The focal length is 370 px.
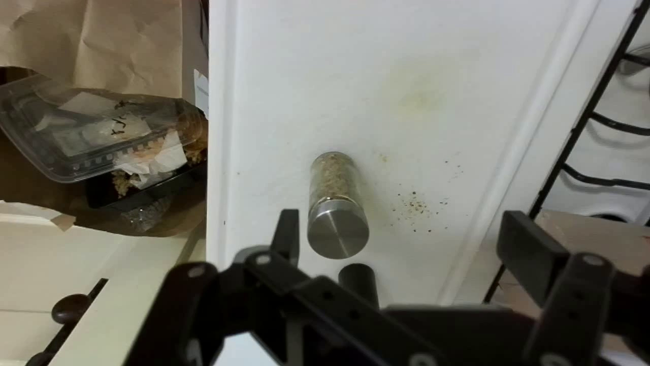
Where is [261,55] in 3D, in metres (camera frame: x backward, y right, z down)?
(-0.296, -0.053, -0.103)

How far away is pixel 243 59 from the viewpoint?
0.978ft

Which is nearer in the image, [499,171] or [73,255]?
[499,171]

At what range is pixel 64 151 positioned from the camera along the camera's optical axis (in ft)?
1.73

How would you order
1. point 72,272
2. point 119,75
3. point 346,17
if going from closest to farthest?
point 346,17 < point 119,75 < point 72,272

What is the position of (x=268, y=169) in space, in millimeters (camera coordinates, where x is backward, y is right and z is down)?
(-346, -55, -14)

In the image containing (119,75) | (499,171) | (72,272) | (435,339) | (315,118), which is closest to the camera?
(435,339)

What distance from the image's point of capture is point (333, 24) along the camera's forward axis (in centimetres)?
28.5

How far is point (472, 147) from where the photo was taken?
0.34m

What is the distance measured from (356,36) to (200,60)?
0.28 meters

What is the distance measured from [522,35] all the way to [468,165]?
115 millimetres

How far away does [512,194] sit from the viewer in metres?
0.41

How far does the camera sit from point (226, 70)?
0.30 meters

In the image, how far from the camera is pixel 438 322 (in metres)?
0.09

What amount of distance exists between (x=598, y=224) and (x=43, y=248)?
98.4 centimetres

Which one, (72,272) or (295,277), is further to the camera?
(72,272)

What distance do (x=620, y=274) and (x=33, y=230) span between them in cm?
106.2

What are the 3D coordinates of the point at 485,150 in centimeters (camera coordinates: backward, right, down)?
(-34.0, 14.3, -3.1)

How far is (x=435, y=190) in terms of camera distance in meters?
0.36

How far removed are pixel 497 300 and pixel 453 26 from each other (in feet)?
1.20

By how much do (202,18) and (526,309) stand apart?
1.730 ft

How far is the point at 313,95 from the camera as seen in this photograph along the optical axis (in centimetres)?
31.1

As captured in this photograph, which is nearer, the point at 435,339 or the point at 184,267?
the point at 435,339
